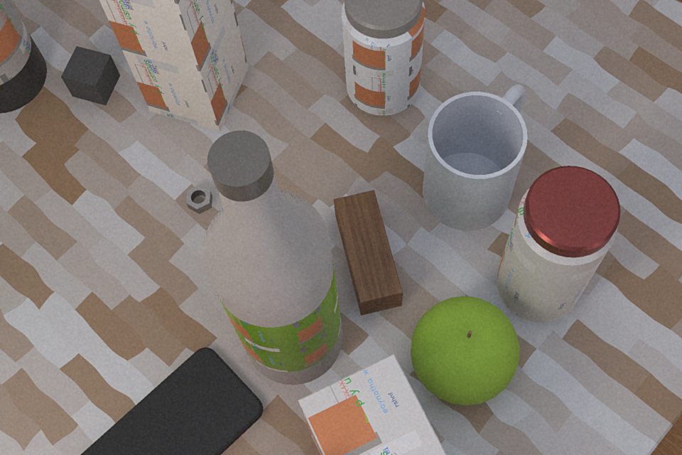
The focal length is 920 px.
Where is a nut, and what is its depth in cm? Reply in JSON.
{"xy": [195, 193], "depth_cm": 76.1}
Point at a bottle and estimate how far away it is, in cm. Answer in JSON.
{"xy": [271, 265], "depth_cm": 50.6}
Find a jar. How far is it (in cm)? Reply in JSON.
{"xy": [557, 242], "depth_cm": 57.8}
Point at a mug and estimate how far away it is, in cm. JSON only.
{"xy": [474, 149], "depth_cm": 76.1}
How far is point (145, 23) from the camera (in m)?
0.664
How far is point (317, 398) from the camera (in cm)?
56.1
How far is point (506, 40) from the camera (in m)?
0.813
